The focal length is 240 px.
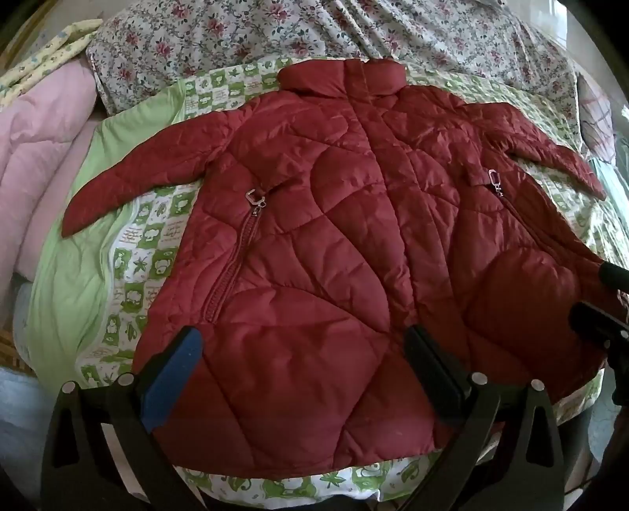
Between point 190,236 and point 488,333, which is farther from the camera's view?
point 190,236

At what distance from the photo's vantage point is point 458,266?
20.1 cm

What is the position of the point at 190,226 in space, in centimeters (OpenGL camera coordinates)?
(-13.0, 3.6, -25.7)

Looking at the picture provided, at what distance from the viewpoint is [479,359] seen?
145 millimetres

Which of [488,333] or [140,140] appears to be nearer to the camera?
[488,333]

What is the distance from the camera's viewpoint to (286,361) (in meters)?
0.15

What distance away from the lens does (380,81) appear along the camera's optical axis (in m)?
0.37

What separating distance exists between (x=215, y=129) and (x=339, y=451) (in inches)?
16.18

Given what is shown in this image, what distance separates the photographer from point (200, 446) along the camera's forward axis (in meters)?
0.10

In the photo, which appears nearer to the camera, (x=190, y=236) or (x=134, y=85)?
(x=190, y=236)

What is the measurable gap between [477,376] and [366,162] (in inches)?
10.24

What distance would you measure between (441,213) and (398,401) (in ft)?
0.63

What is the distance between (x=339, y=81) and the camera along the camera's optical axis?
1.235 ft

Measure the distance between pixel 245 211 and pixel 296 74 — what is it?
1.091ft

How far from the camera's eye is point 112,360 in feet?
0.68

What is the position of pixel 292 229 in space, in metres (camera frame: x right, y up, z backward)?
(-0.011, 0.027, -0.236)

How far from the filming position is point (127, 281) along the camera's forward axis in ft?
0.86

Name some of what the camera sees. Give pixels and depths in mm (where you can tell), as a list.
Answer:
- big red puffy jacket (334,244): 225 mm
- pink quilt (35,157)
- green checked blanket (130,244): 286 mm
